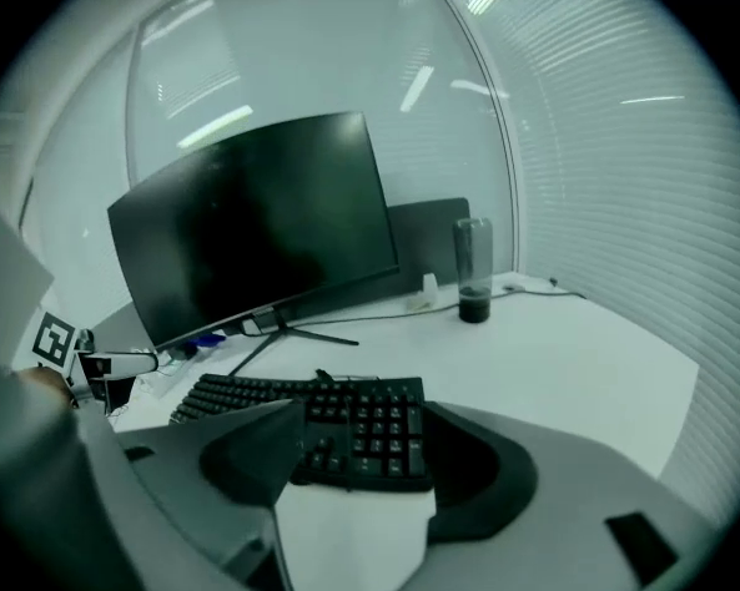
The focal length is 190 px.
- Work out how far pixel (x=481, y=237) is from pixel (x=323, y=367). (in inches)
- 14.4in
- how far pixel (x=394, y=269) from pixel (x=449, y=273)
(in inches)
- 8.5in
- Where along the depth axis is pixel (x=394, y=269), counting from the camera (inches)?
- 16.6in
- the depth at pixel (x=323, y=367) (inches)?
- 13.0in
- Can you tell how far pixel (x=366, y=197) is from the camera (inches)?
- 14.5in
